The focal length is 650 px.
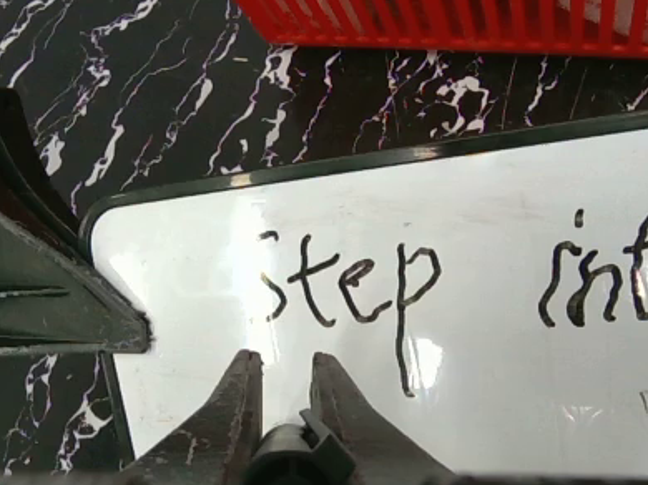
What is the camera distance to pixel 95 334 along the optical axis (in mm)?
242

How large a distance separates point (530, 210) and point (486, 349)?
4.6 cm

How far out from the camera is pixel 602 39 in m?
0.34

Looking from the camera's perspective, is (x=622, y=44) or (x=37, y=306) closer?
(x=37, y=306)

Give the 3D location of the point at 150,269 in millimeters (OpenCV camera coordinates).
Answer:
(-64, 10, 239)

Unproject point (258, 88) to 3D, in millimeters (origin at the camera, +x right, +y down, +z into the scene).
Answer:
(-45, -103, 447)

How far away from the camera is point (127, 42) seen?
0.52m

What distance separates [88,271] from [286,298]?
78 millimetres

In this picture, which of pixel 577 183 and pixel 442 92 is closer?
pixel 577 183

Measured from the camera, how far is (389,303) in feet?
0.70

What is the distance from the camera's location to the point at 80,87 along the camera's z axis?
20.14 inches

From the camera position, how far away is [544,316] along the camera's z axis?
20.1 cm

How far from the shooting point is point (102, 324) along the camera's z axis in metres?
0.24

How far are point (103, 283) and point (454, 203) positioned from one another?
13.1 centimetres

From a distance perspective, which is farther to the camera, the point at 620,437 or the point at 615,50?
the point at 615,50

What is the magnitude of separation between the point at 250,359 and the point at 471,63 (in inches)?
12.14

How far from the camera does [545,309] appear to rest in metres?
0.20

